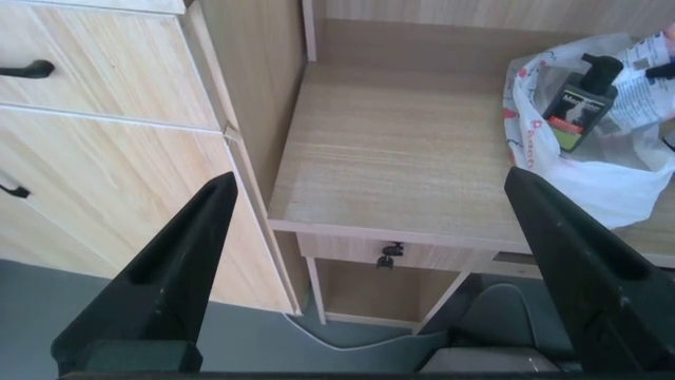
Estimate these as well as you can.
the bag at pixel 592,170 distance to camera: 0.368 m
the surface at 33,112 camera range: 0.389 m
sensor-to-surface at 502,354 distance: 0.995 m
